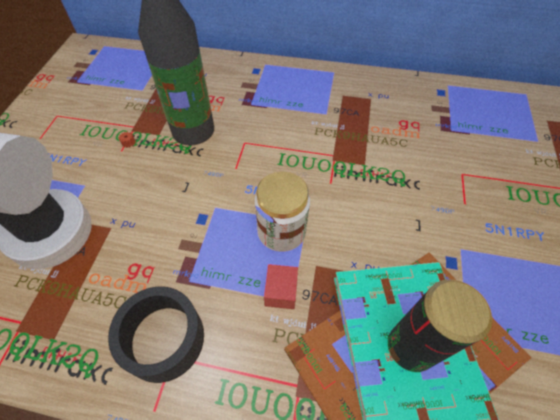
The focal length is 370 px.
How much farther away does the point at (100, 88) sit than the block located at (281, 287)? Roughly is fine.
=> Looks like 25 cm.
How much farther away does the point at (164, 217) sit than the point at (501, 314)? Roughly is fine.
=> Looks like 7 cm.
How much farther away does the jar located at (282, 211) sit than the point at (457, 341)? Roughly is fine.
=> Looks like 14 cm.
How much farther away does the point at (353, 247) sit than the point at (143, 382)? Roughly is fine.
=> Looks like 10 cm.
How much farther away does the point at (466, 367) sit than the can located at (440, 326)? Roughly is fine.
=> Looks like 11 cm.
